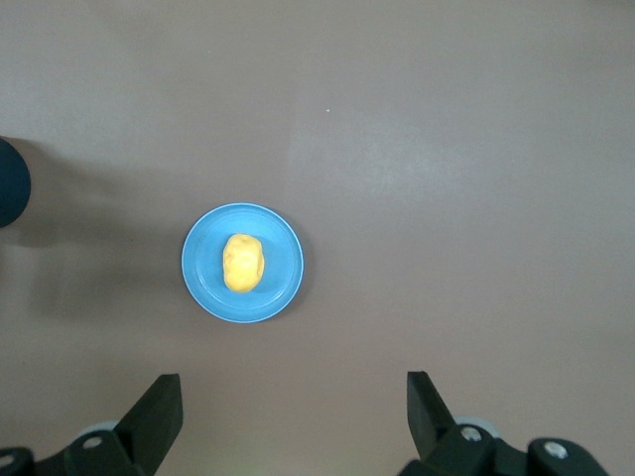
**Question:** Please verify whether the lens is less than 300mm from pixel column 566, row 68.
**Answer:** nope

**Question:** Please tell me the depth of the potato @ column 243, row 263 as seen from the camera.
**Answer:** 590mm

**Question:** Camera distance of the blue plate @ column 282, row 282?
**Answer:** 642mm

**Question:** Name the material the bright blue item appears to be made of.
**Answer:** It looks like it is made of smooth plastic.

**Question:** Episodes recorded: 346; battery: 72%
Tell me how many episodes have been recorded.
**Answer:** 346 episodes

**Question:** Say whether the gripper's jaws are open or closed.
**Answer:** The gripper's jaws are open, with a wide gap between them.

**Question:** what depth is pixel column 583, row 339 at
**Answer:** 659mm

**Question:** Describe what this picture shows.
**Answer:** A yellow, potato-like lump sits on a blue plate on a plain greyish surface, with two black gripper fingers at the bottom and part of a dark rounded object at the left edge.

